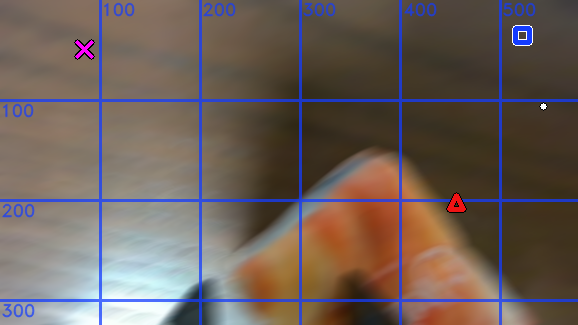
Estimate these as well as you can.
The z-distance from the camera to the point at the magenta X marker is 11.3 centimetres.
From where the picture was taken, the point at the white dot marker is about 12.3 centimetres away.
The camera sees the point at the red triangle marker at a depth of 12.3 centimetres.
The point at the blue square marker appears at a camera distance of 12.1 centimetres.
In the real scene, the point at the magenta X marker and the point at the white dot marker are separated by 14.1 centimetres, point to point.
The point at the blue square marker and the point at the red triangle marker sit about 5.4 centimetres from each other.
